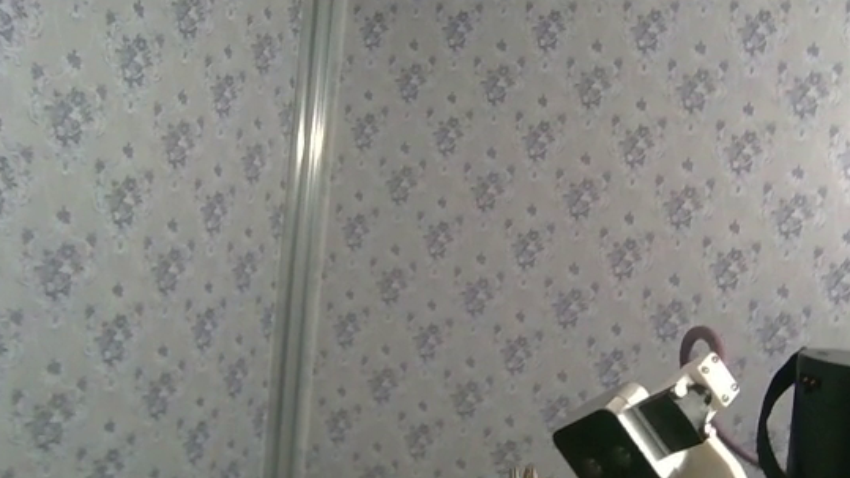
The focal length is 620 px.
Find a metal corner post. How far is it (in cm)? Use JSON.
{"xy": [322, 29], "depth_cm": 78.8}
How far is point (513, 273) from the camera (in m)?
0.755
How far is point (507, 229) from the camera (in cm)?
75.5
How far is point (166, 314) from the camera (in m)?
0.634
